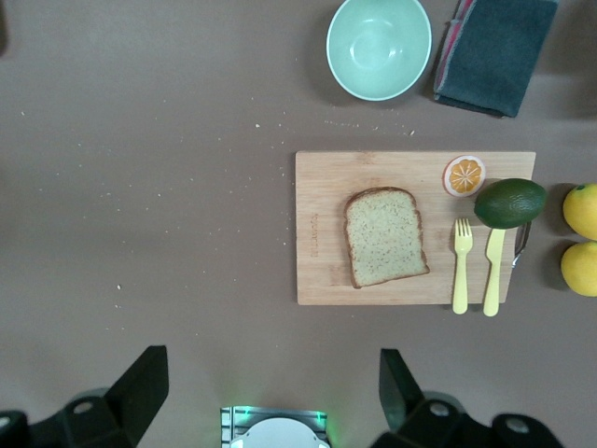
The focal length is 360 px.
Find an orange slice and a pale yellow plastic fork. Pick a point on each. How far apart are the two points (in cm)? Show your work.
Orange slice: at (465, 172), depth ≈ 49.2 cm
Pale yellow plastic fork: at (463, 233), depth ≈ 51.8 cm
Offset in the image plane ≈ 8.5 cm
Depth offset = 51.8 - 49.2 = 2.6 cm
Distance = √(offset in the image plane² + depth offset²) = √(8.5² + 2.6²) = 8.9 cm
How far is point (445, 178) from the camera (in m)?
0.497
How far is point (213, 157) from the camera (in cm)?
50.8
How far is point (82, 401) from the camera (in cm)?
10.7
